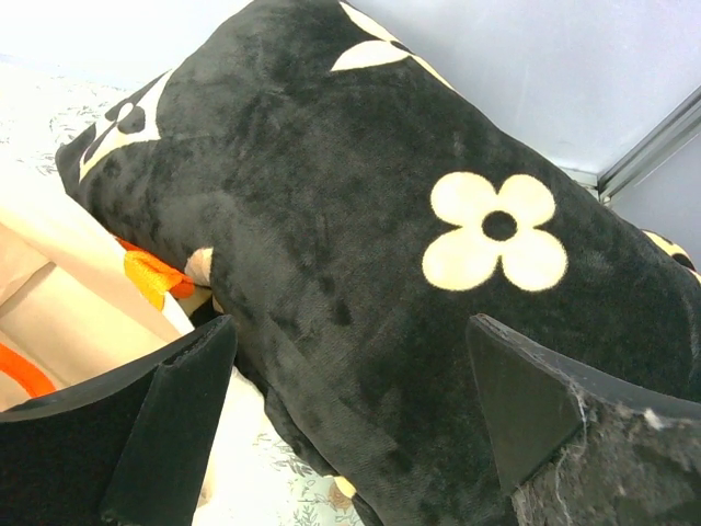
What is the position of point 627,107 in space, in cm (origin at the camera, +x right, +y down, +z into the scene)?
(35.9, -21.1, 55.8)

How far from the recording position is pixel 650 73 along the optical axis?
20.07 inches

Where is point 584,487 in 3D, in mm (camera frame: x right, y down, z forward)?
(38, 36, 70)

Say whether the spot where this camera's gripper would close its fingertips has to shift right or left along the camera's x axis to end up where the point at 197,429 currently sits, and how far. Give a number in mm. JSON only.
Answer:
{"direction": "left", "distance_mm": 43}

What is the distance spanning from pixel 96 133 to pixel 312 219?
0.28m

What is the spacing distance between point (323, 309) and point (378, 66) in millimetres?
211

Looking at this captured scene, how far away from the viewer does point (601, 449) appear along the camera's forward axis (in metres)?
0.06

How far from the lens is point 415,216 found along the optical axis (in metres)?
0.30

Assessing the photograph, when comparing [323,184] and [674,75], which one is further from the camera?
[674,75]

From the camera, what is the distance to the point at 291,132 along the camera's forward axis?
1.068 ft

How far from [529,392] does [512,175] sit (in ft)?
0.86

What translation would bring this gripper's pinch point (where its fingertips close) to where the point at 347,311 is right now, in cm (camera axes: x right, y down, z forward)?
(-0.4, 1.2, 15.2)

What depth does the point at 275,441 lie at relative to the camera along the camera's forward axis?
0.46 m

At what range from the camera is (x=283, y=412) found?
39.3cm

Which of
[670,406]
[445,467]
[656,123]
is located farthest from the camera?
[656,123]

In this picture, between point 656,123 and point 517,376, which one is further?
point 656,123

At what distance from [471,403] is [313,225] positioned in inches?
6.42

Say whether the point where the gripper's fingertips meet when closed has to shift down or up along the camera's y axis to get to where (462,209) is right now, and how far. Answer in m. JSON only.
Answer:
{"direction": "up", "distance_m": 0.060}

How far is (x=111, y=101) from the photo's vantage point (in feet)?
2.02

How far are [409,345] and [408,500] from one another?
12.1cm

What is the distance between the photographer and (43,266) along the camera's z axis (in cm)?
48.3

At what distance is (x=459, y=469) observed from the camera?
0.945ft

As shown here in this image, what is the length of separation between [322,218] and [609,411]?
25.8 cm

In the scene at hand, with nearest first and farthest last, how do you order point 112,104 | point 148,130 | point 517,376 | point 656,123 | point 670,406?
point 670,406 → point 517,376 → point 148,130 → point 656,123 → point 112,104

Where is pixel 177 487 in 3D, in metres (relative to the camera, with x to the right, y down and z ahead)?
(-0.044, 0.055, 0.107)

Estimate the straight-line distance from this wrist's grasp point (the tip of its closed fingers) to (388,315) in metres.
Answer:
0.15

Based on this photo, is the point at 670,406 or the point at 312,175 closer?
the point at 670,406
